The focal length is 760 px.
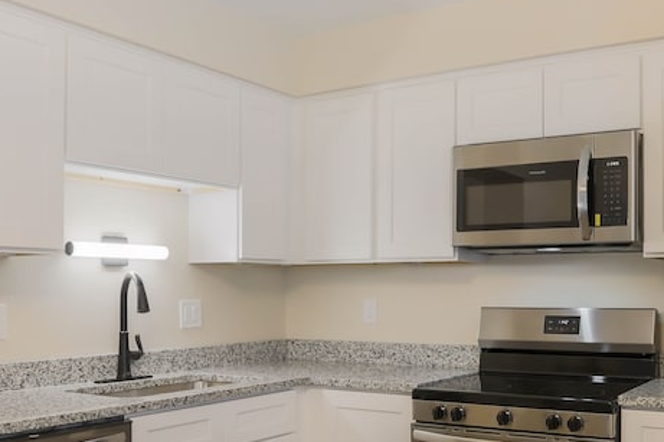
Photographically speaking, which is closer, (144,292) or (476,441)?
(476,441)

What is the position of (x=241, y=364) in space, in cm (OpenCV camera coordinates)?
(-45, 73, 382)

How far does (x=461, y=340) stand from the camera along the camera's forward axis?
139 inches

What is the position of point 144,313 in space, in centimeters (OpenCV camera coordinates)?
(-78, 40, 329)

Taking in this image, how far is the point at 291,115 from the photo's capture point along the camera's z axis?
3920 millimetres

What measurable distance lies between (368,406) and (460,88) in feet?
4.75

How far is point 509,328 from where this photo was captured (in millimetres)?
3318

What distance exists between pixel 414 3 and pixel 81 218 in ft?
5.53

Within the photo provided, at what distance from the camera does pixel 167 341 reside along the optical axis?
3500 millimetres

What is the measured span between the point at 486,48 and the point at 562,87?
1.30 ft

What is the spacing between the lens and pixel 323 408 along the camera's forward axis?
3.21 metres

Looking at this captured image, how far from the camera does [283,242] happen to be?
3.78 meters

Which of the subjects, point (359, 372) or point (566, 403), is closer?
point (566, 403)

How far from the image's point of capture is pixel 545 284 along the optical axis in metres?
3.30

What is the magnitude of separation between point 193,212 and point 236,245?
29cm

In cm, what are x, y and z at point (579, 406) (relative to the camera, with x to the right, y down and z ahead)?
(86, 64, 249)

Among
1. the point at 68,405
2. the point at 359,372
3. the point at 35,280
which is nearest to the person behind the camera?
the point at 68,405

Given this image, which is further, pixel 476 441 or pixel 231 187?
pixel 231 187

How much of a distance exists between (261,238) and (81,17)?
3.95 ft

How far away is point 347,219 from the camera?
3.70 m

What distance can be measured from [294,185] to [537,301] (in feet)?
4.43

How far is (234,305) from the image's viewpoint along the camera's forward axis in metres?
3.87

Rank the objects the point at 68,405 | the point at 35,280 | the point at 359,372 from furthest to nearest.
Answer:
the point at 359,372 > the point at 35,280 > the point at 68,405
